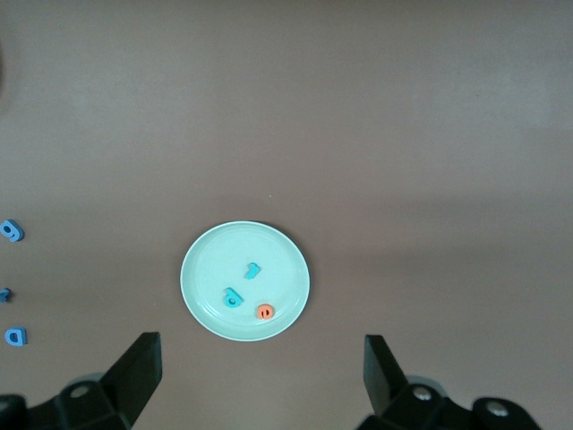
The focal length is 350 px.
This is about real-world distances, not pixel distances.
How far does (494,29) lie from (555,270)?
0.379 meters

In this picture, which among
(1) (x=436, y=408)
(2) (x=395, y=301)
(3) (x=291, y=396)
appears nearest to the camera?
(1) (x=436, y=408)

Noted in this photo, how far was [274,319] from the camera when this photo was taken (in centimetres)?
56.1

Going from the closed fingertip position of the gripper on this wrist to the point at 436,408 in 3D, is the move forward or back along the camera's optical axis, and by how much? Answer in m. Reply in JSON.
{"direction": "back", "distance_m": 0.066}

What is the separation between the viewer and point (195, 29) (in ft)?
1.562

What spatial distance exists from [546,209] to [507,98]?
181 millimetres

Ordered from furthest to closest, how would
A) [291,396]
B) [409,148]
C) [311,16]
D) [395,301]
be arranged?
[291,396], [395,301], [409,148], [311,16]

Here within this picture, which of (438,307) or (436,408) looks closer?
(436,408)

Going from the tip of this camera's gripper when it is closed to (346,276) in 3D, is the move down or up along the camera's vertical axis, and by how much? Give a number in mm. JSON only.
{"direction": "down", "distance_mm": 36}

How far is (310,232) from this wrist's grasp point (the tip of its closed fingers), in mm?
379

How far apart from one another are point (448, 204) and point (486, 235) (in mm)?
81

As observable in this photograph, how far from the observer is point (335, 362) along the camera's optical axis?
58.8 centimetres

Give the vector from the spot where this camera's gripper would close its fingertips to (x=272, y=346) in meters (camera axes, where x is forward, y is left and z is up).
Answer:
(0.420, 0.016, -0.159)

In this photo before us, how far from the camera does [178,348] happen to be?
589 mm

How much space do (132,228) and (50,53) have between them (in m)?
0.273

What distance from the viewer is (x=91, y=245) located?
0.548m

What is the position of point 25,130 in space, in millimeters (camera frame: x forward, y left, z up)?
(510, 391, 128)

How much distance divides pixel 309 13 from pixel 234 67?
126 mm

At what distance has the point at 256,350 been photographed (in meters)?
0.586

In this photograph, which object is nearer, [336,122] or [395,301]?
[336,122]

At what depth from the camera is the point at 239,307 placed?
0.564 metres

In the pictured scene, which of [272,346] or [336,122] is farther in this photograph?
[272,346]

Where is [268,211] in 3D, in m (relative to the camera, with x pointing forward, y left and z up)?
(0.532, 0.031, 0.007)

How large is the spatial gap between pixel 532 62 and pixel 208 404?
745mm

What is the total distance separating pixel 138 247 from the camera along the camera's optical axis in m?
0.548

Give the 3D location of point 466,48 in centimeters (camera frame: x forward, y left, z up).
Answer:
(47.7, -24.7, 23.3)

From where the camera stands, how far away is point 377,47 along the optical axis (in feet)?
1.568
